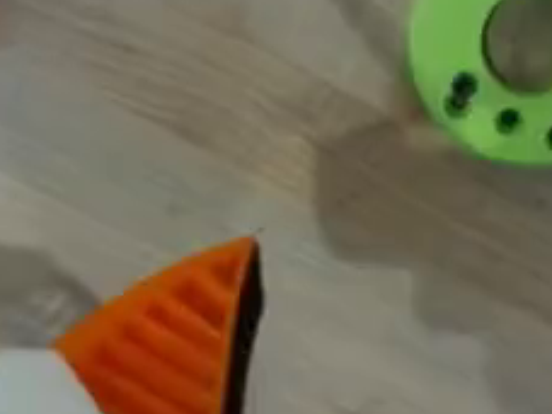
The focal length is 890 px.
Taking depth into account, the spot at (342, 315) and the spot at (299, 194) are 0.05 m apart.
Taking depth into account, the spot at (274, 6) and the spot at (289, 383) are 0.15 m apart.
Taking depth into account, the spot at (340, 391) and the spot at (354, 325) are 0.03 m apart.
